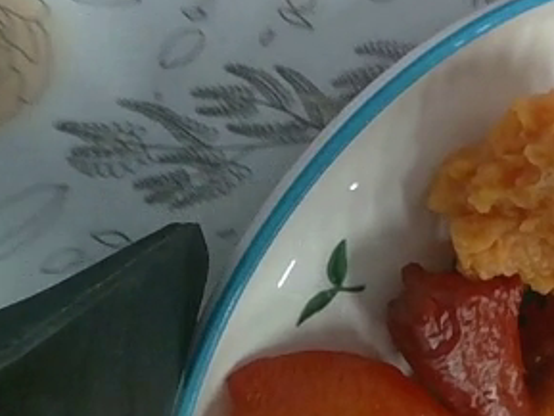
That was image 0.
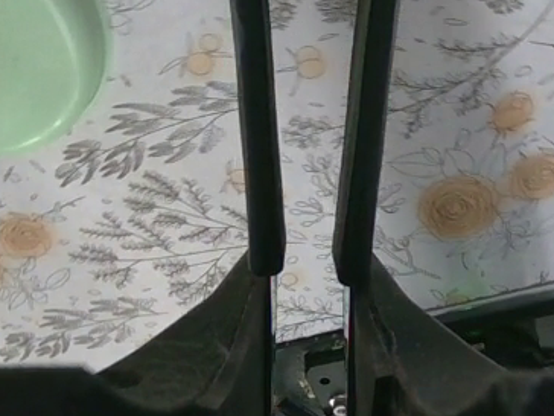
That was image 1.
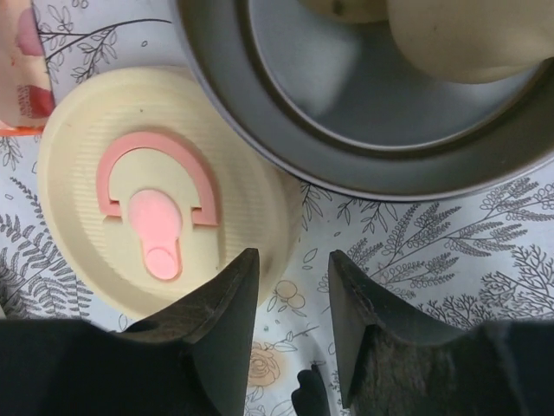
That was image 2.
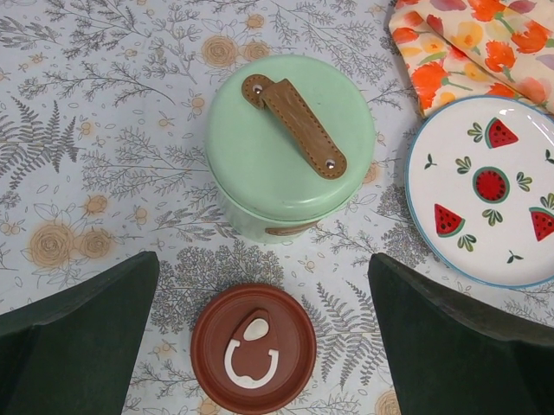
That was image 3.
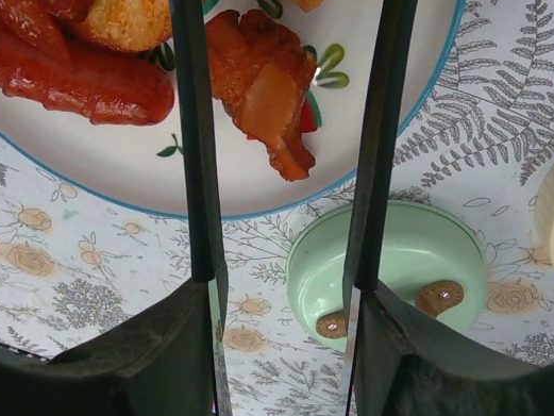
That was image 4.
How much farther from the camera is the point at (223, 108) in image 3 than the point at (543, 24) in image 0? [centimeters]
7.8 centimetres
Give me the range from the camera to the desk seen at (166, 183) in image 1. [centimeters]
32.1 centimetres
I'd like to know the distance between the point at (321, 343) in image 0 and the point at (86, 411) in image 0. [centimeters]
6.1 centimetres
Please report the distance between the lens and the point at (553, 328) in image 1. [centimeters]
35.5 centimetres
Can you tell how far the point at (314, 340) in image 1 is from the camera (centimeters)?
38.3 centimetres
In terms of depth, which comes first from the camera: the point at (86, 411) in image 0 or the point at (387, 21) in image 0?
The point at (86, 411) in image 0
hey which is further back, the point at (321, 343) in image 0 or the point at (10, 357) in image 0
The point at (321, 343) in image 0
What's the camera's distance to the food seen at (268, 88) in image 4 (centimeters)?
15.9 centimetres
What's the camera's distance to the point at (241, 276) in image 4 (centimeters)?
27.7 centimetres
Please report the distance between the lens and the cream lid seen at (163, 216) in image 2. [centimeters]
15.5 centimetres
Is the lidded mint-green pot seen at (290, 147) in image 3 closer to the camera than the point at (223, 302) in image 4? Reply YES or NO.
NO
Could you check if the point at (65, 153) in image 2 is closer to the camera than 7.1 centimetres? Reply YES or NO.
NO
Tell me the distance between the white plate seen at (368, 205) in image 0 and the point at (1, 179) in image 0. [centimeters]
6.1 centimetres
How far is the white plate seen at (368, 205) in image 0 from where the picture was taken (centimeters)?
15.3 centimetres
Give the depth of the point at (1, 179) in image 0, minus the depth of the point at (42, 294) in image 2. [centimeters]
-7.7 centimetres
